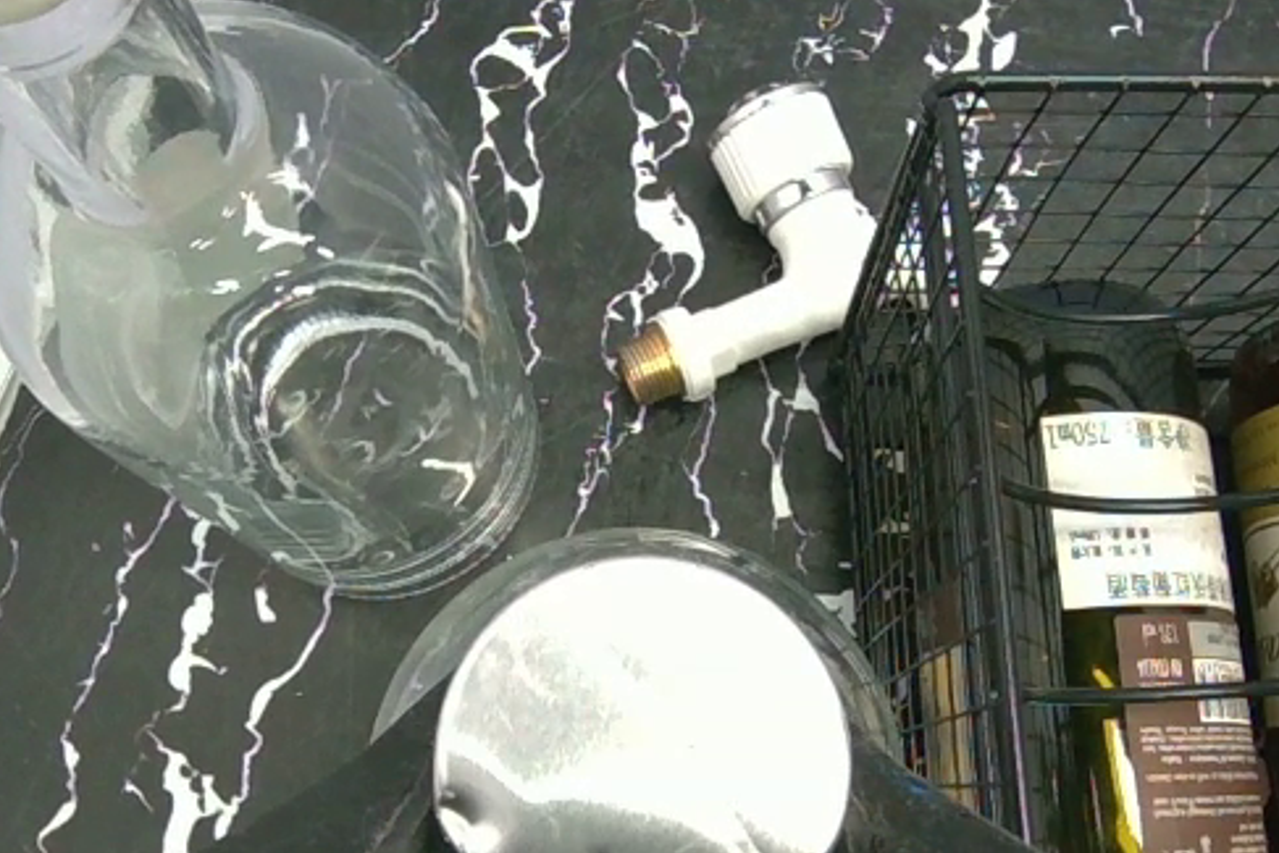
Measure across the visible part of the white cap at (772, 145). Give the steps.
True size ~ 3.6 cm
Endpoints: (721, 172), (834, 115)
Size in the image = sqrt((834 - 721)**2 + (172 - 115)**2) = 127 px
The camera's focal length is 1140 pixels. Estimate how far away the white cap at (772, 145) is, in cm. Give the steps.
Depth = focal length * true size / size in the image = 1140 * 3.6 / 127 = 32.3 cm
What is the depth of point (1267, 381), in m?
0.292
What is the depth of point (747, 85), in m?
0.371
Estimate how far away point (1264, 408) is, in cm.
29.3
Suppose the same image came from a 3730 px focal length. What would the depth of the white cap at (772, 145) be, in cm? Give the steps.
Depth = focal length * true size / size in the image = 3730 * 3.6 / 127 = 105.7 cm
